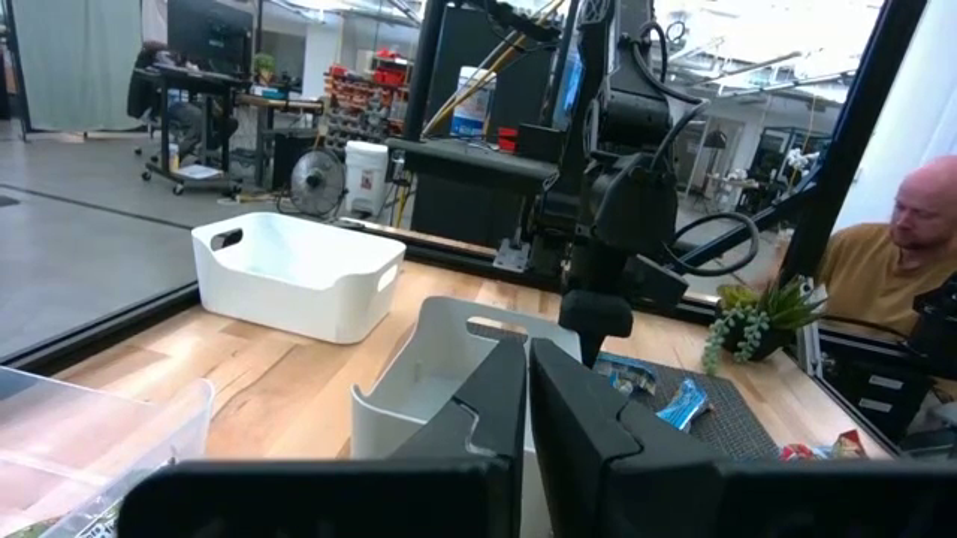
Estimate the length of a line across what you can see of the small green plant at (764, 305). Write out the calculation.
Physical size ≈ 18.5 cm
Edges: (708, 338), (805, 282)
Size in the image = √((805 − 708)² + (338 − 282)²) = 112 px
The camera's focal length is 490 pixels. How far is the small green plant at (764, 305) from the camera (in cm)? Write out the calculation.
Distance from the camera = focal length × physical size / size in the image = 490 × 18.5 / 112 = 80.9 cm
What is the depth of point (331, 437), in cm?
43.9
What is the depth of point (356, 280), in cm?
57.9
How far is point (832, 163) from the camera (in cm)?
82.1
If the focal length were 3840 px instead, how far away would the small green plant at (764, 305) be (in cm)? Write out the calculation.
Distance from the camera = focal length × physical size / size in the image = 3840 × 18.5 / 112 = 634.3 cm
